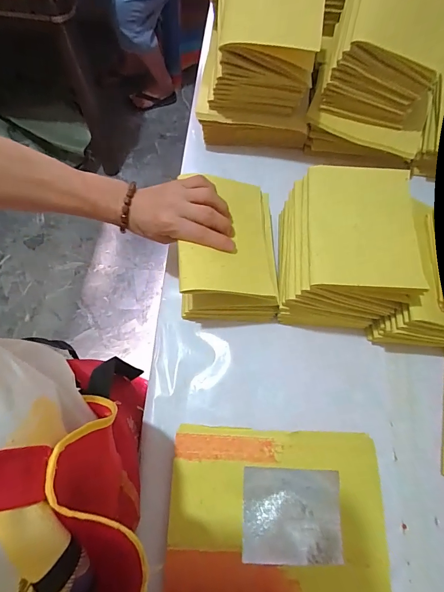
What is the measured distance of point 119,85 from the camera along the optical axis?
5.873ft

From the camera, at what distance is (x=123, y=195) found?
382mm

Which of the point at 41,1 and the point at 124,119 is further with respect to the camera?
the point at 124,119

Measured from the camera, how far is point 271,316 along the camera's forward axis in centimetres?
44.3

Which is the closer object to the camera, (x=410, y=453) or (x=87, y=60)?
(x=410, y=453)

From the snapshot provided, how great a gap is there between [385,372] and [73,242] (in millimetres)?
1393

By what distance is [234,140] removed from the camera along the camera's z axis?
554mm

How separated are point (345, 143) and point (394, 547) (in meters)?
0.518

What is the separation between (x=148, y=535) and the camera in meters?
0.346

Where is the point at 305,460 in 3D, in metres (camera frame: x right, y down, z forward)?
(0.092, 0.180, 0.376)

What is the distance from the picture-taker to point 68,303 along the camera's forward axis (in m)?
1.393

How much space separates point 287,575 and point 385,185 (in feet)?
1.387

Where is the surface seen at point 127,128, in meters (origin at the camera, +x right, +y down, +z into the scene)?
(-0.484, -0.857, 1.754)

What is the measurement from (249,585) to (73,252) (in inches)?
55.03

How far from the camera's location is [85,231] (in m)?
1.506

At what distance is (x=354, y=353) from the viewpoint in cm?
44.2

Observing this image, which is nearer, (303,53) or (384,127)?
(303,53)

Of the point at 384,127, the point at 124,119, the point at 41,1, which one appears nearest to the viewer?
the point at 384,127

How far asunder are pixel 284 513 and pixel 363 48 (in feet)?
1.745

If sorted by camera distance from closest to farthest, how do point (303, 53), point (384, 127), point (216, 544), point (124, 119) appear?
point (216, 544) → point (303, 53) → point (384, 127) → point (124, 119)

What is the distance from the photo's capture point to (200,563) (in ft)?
1.130

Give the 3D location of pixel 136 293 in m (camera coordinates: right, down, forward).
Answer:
(-0.356, -0.008, 1.419)

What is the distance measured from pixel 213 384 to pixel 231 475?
0.106 metres
